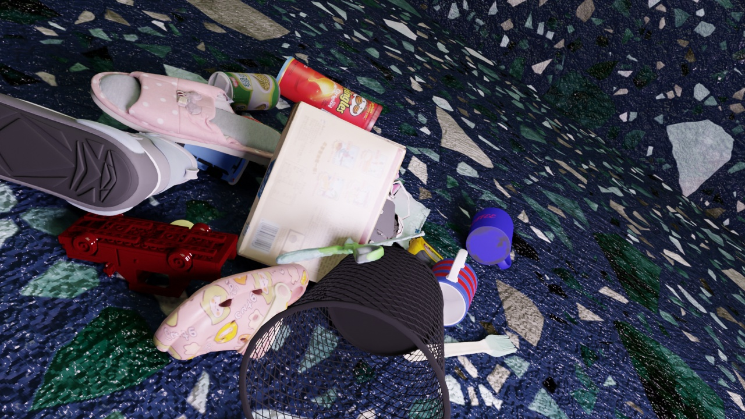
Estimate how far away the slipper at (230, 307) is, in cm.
56.7
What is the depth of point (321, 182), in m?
0.67
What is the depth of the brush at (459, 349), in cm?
76.0
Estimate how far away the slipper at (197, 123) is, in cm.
72.6
